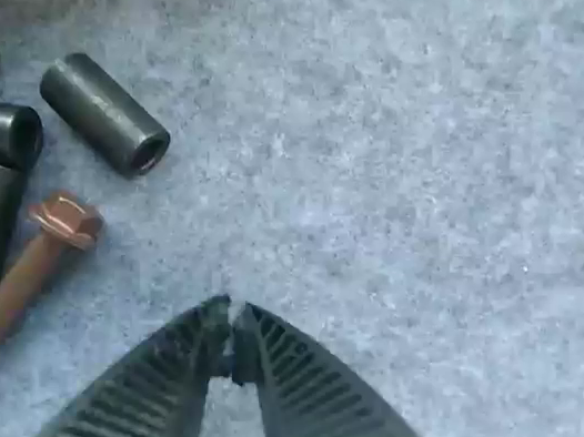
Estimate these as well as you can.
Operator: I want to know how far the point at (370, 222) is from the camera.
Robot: 14.0 centimeters.
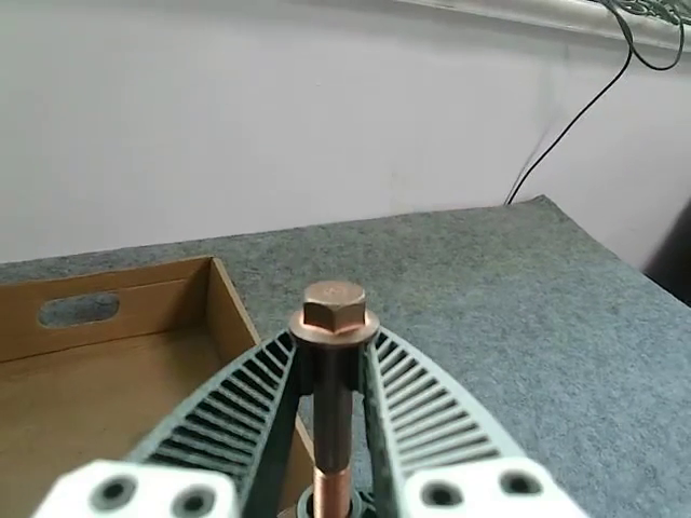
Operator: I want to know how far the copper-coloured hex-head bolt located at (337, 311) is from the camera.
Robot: 11.3 centimeters.
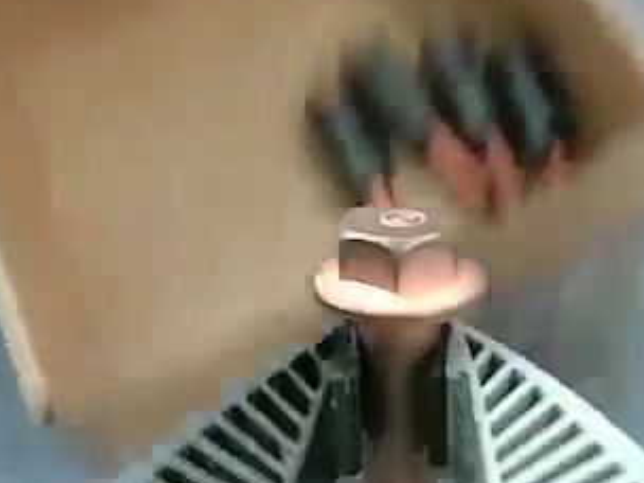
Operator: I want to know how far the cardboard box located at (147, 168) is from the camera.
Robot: 34.7 centimeters.
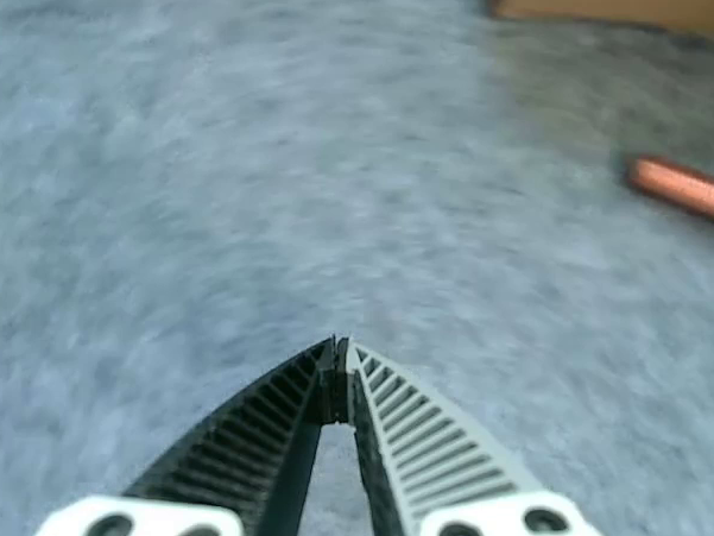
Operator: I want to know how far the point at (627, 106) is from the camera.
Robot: 14.3 centimeters.
